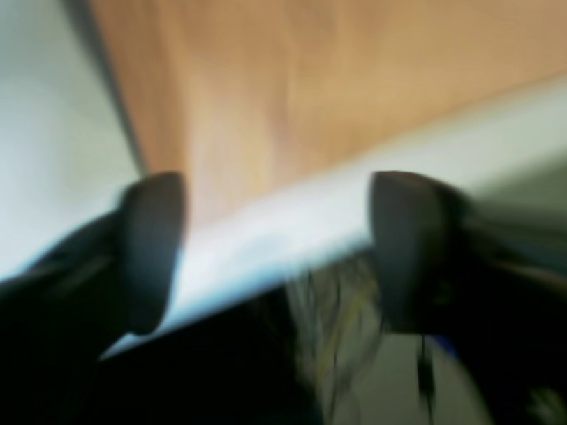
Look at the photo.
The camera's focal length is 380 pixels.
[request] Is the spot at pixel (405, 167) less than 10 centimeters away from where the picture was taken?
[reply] nope
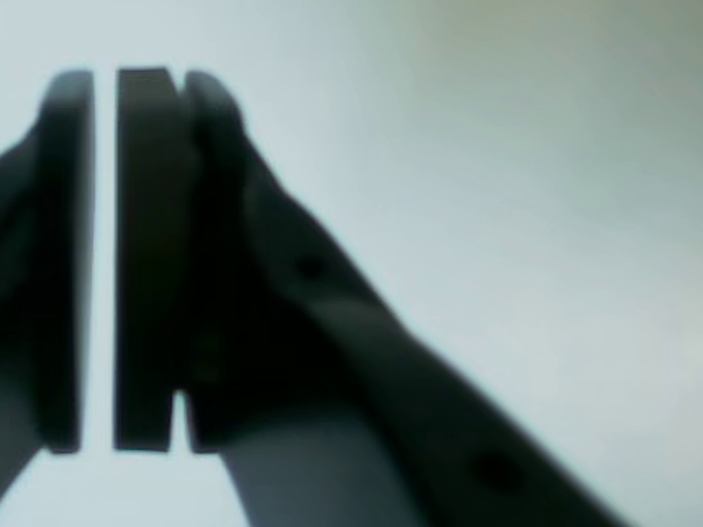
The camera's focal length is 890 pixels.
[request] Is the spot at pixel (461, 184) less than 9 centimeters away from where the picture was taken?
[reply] nope
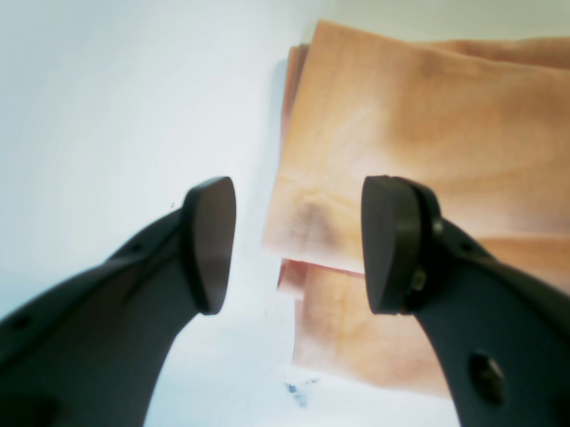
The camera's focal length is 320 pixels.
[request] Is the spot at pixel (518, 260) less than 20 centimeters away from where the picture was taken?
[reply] yep
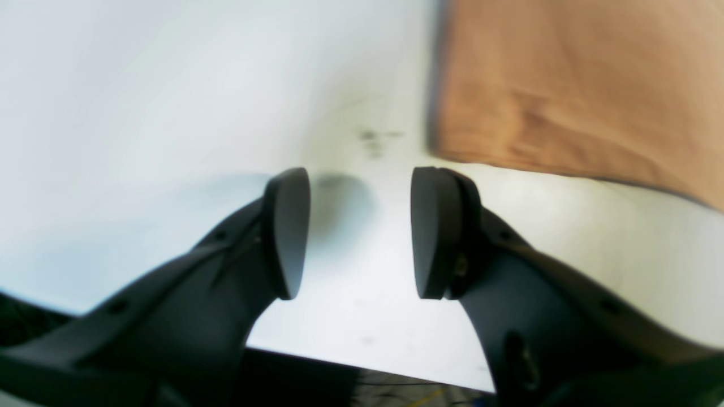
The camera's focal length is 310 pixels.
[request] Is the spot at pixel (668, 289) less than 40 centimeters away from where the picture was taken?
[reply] yep
